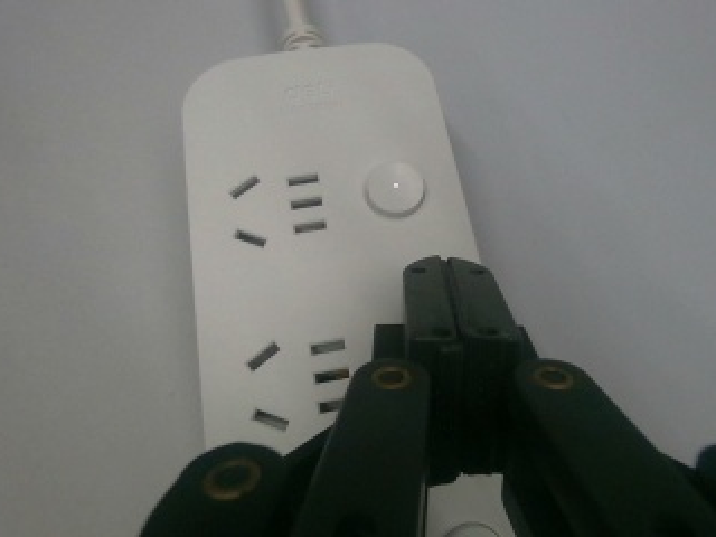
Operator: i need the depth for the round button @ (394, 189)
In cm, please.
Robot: 11.8
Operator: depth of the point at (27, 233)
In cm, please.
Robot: 15.2
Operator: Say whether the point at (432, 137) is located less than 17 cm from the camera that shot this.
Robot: yes
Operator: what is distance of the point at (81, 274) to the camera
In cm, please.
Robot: 14.7
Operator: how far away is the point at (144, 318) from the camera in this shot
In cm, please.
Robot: 14.3
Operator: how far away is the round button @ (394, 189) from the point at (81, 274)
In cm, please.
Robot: 9.7
